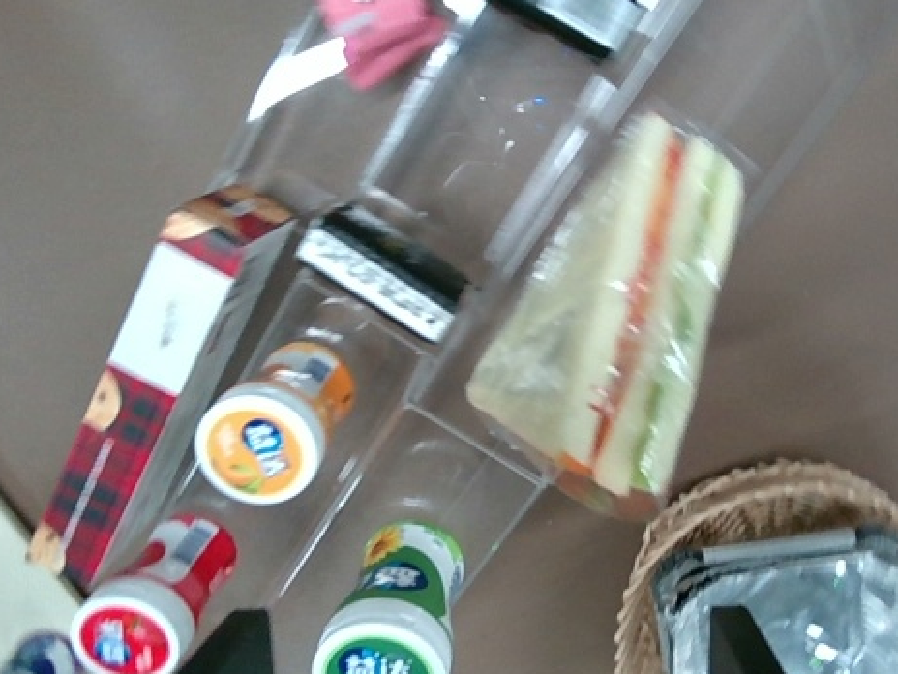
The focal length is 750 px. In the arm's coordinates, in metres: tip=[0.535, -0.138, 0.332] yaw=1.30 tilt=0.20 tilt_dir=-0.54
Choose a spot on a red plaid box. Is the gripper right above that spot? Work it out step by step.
Red plaid box: at (219, 245)
Where the gripper would land: (532, 422)
Error right in the image ~ -0.163 m
Error up in the image ~ 0.040 m
Image right, in the arm's axes = (cos(yaw), sin(yaw)) = (cos(1.30), sin(1.30)) = (0.267, 0.964)
Image up, in the arm's axes = (-sin(yaw), cos(yaw)) = (-0.964, 0.267)
Move = error right * image right + error up * image up = -0.163 * (0.267, 0.964) + 0.040 * (-0.964, 0.267) = (-0.082, -0.146) m
New position = tip + move = (0.535, -0.138) + (-0.082, -0.146) = (0.453, -0.284) m
Length of the move = sqrt((-0.082)**2 + (-0.146)**2) = 0.167 m
Lined up (within 0.02 m)? 0.167 >= 0.02, so no
